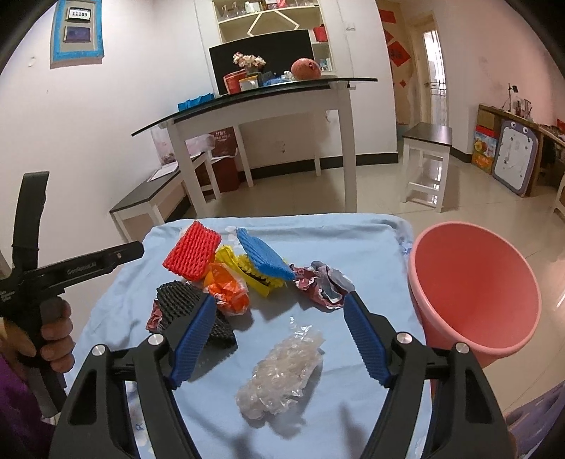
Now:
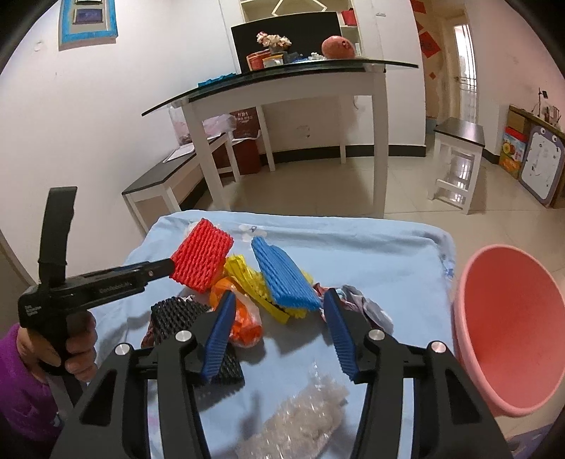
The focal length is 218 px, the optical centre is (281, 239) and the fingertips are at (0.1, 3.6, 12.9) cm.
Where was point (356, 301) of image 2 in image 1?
[322, 270]
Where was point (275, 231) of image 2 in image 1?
[255, 230]
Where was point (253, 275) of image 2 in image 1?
[239, 258]
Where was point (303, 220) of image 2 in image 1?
[279, 219]
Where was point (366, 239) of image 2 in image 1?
[332, 229]
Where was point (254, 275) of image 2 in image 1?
[240, 258]
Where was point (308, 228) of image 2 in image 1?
[283, 225]
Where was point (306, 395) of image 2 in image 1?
[288, 340]
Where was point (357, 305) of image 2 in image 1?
[323, 273]
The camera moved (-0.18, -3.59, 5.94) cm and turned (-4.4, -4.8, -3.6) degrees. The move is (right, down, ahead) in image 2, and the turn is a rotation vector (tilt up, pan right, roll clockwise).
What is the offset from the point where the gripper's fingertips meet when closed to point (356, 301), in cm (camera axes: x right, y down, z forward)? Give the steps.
In image 1: (322, 270)
Lens distortion: too large to triangulate
Depth by eye ≈ 18.3 cm
Right of the camera ≈ 6.9 cm
Down from the camera ≈ 5.6 cm
Offset = (right, down, depth) − fingertips = (6.9, 5.6, 18.3) − (0.1, 3.6, 12.9) = (6.8, 2.0, 5.4) cm
Between the fingers? no
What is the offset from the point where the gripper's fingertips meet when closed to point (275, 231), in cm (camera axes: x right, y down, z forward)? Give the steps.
In image 1: (255, 230)
Lens distortion: small
With the camera's turn undone = (255, 230) rotated by (4.4, 4.8, 3.6) degrees = (274, 212)
Parallax in y = 212 − 231 = -19 px
Pixels from centre = 212 − 239 = -27 px
Depth = (focal length × move down − pixels from centre × move ahead) / parallax = (218 × (-3.59) − (-27) × 5.94) / (-19) = (-782.62 − (-160.38)) / (-19) = -622.24 / (-19) = 32.7 cm
Right of the camera = (x − centre x) × depth / focal length = (275 − 281) × 32.7 / 218 = -0.9 cm
Down from the camera = (y − centre y) × depth / focal length = (231 − 239) × 32.7 / 218 = -1.2 cm
Offset = (right, down, depth) − fingertips = (-0.9, -1.2, 32.7) − (0.1, 3.6, 12.9) = (-1.0, -4.8, 19.8) cm
Between the fingers? no
